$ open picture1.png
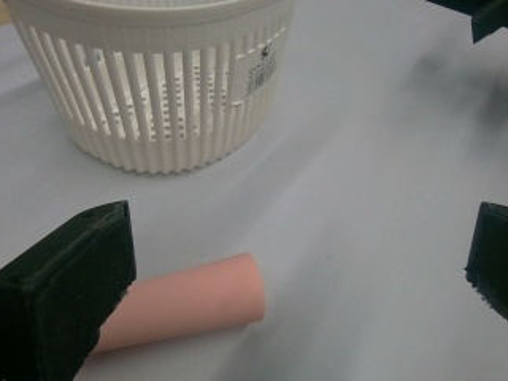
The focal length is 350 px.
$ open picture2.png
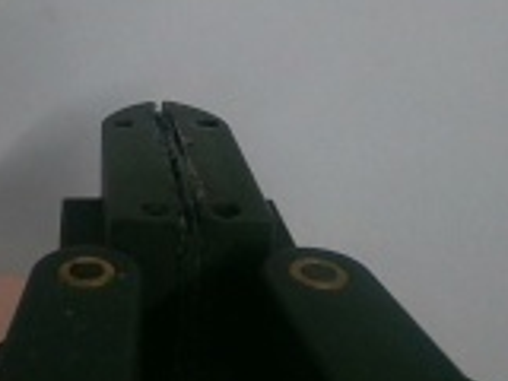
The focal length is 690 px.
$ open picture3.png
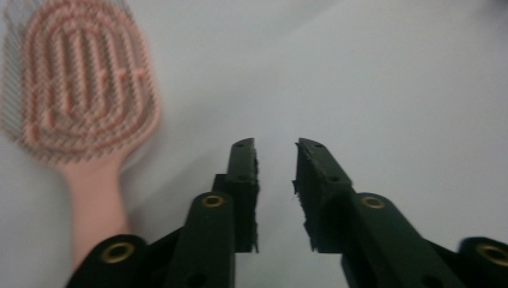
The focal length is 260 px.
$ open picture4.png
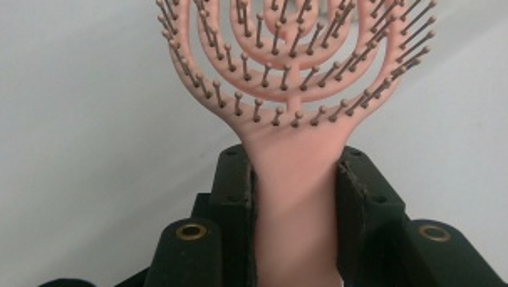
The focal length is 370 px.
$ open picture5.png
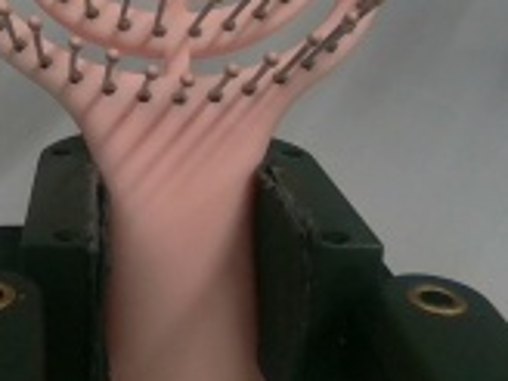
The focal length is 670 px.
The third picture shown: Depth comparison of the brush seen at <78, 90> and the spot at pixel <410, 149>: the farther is the spot at pixel <410, 149>.
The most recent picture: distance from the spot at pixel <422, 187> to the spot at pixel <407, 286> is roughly 14.1 centimeters
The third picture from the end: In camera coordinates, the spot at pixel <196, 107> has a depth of 17.1 centimeters.
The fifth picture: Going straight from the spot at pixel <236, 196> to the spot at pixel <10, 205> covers 11.8 centimeters.
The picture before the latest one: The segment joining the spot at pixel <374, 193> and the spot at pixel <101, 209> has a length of 14.4 centimeters.
